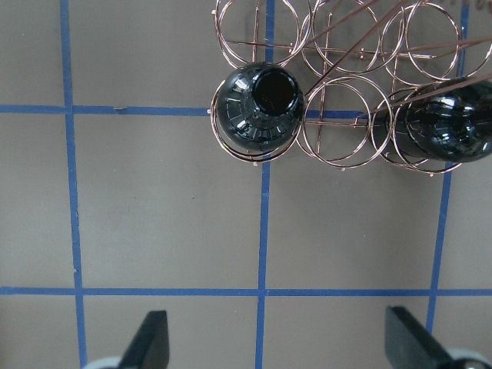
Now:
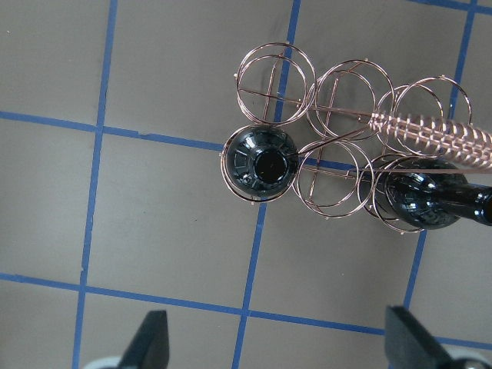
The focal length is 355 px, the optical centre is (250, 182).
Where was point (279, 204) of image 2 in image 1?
[283, 167]
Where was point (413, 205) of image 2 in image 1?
[445, 136]
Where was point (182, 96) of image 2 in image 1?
[157, 58]
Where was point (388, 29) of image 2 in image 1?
out of view
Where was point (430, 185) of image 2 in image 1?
[466, 108]
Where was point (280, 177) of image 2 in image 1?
[287, 106]
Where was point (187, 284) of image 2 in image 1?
[194, 271]
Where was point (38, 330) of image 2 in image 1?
[37, 344]
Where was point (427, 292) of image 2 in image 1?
[459, 242]
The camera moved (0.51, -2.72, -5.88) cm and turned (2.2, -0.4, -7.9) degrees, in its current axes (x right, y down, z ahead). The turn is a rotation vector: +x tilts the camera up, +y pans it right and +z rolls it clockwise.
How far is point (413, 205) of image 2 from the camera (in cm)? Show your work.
Same point in image 1: (445, 136)
Lens distortion: small
Corrected for the turn = (445, 136) rotated by (-2.2, 0.4, 7.9) degrees = (451, 177)
Disparity in x = 451 - 413 = 38 px
Pixels from centre = 451 - 250 = 201 px
Depth = (focal length * move right - pixels from centre * move ahead) / disparity = (355 * 0.51 - 201 * (-5.88)) / 38 = (181.05 - (-1181.88)) / 38 = 1362.93 / 38 = 35.9 cm
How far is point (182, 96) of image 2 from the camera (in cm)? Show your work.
Same point in image 1: (157, 58)
Lens distortion: small
Corrected for the turn = (157, 58) rotated by (-2.2, 0.4, 7.9) degrees = (178, 62)
Disparity in y = 62 - 96 = -34 px
Pixels from centre = 62 - 182 = -120 px
Depth = (focal length * move down - pixels from centre * move ahead) / disparity = (355 * (-2.72) - (-120) * (-5.88)) / (-34) = (-965.6 - 705.6) / (-34) = -1671.2 / (-34) = 49.2 cm
